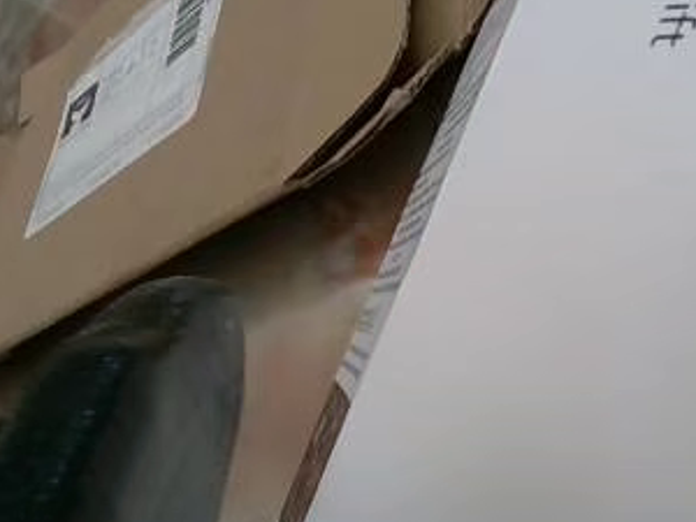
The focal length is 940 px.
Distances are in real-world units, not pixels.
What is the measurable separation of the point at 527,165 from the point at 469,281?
1.6cm

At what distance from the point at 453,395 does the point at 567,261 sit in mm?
21

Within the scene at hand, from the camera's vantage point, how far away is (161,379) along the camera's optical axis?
0.076 m

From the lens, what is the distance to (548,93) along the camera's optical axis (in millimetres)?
116

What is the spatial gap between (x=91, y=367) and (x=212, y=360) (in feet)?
0.060

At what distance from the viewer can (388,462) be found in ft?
0.372

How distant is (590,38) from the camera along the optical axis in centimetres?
11.3

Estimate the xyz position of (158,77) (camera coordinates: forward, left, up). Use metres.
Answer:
(0.269, 0.051, 0.049)

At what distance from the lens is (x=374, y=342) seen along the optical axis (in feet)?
0.424

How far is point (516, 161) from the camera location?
0.117 m

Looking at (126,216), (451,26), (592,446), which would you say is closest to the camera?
(592,446)

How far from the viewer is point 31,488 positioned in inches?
2.46

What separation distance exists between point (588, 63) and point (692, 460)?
54 mm

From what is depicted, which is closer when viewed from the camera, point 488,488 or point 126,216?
point 488,488

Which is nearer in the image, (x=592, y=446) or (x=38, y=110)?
(x=592, y=446)

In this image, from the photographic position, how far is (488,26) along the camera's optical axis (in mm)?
147

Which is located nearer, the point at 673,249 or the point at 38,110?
the point at 673,249

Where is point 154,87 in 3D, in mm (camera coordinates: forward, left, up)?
(268, 52, 47)

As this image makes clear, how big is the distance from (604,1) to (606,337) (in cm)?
4.5

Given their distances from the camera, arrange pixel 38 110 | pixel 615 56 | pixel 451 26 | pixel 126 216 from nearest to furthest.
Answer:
1. pixel 615 56
2. pixel 451 26
3. pixel 126 216
4. pixel 38 110

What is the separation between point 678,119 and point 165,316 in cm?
5.4

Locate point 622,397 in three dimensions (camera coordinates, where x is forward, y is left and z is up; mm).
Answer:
(85, -26, -13)

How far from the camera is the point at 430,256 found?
0.410 feet
